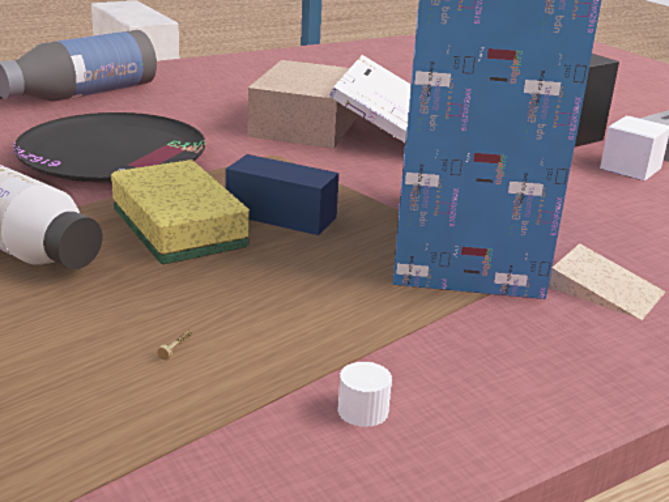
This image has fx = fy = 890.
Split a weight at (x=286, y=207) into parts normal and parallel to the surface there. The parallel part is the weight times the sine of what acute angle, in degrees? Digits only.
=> 90
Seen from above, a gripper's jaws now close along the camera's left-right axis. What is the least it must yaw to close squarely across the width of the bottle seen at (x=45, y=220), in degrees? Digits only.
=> 55
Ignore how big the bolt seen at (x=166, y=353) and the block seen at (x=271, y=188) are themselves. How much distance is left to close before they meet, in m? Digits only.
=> 0.140
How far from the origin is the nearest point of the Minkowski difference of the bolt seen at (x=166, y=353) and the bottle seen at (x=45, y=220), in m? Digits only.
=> 0.086
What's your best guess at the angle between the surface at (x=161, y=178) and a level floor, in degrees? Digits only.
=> 0
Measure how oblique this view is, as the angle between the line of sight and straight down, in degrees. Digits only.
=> 63
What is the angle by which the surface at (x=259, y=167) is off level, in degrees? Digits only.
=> 1
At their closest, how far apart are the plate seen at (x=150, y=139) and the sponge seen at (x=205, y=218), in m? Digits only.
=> 0.027
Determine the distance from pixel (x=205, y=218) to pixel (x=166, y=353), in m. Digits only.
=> 0.113
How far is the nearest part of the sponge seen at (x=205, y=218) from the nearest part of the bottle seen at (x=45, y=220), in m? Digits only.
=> 0.031
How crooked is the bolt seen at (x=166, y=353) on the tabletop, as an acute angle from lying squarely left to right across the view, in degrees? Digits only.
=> 64
